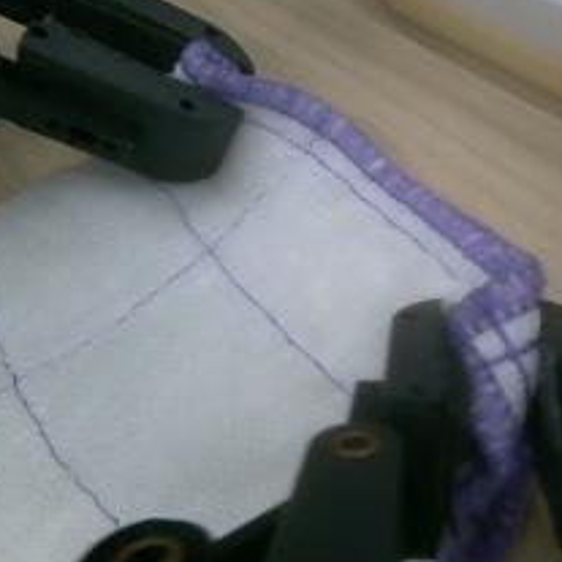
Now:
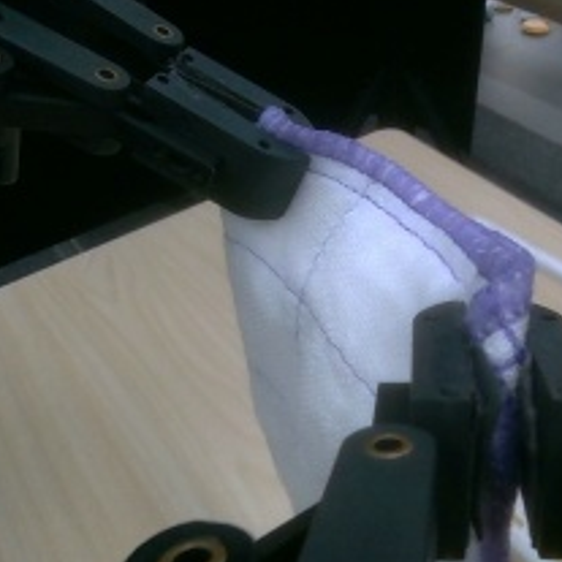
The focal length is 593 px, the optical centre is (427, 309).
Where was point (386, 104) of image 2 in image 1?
out of view
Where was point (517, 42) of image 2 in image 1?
out of view
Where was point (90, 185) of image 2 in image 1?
out of view
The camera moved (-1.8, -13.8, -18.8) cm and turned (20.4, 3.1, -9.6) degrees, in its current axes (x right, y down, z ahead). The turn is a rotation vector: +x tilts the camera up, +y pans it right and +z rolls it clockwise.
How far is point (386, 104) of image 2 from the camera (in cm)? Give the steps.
Same point in image 1: out of view, so can't triangulate
Depth by eye ~ 160.9 cm
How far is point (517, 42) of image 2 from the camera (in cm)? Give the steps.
Same point in image 1: out of view, so can't triangulate
Depth by eye ~ 241.3 cm
